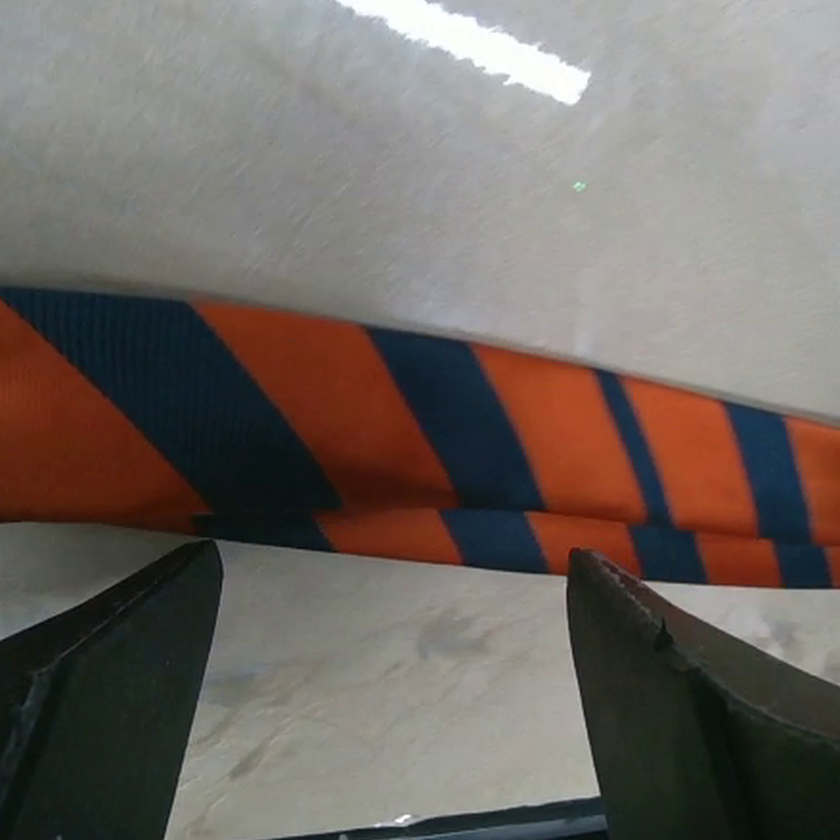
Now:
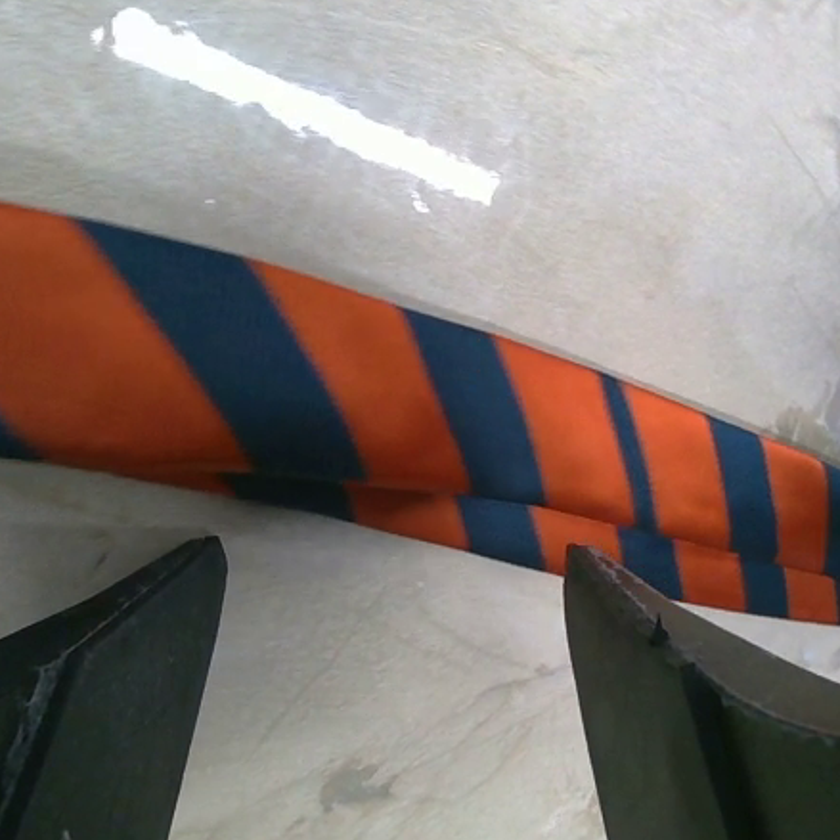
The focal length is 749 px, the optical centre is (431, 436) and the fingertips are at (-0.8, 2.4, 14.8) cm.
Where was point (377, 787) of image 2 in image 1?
[472, 640]
